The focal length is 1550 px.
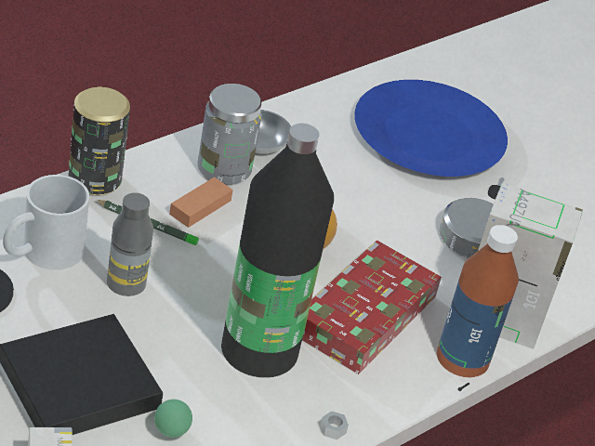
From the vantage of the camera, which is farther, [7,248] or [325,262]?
[325,262]

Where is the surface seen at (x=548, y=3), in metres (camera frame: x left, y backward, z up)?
(-0.390, -2.406, 0.342)

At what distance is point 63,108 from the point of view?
2.990 m

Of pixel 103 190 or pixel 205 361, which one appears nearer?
pixel 205 361

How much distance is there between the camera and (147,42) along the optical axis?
10.499 ft

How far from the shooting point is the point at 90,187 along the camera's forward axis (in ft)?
6.171

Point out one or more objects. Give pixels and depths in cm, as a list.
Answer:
- mug [49,229]: 174.4 cm
- bottle [130,246]: 172.2 cm

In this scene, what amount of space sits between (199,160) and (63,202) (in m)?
0.214

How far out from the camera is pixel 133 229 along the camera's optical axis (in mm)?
1711

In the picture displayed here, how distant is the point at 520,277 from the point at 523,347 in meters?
0.102

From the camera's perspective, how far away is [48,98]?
3.007 metres

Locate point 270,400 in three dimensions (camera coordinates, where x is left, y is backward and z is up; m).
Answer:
(0.030, -1.686, -0.193)

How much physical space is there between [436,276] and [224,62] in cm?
145.0

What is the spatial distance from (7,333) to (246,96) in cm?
43.0

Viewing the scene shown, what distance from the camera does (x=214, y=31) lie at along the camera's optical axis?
3.270m

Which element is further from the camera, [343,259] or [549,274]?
[343,259]

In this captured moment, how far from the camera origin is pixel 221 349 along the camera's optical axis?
1.731m

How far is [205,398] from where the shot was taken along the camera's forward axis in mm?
1673
